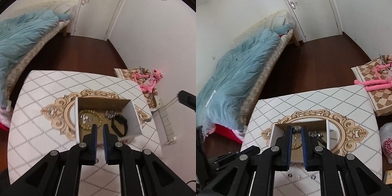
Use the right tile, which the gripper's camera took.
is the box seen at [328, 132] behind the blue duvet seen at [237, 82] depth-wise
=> No
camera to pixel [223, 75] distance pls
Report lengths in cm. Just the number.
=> 126.2
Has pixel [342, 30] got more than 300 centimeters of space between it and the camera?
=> No
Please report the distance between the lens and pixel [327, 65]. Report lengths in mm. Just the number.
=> 1302
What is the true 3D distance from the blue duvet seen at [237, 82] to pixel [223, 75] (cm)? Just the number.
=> 97.5
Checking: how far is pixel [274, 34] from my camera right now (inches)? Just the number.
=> 49.4
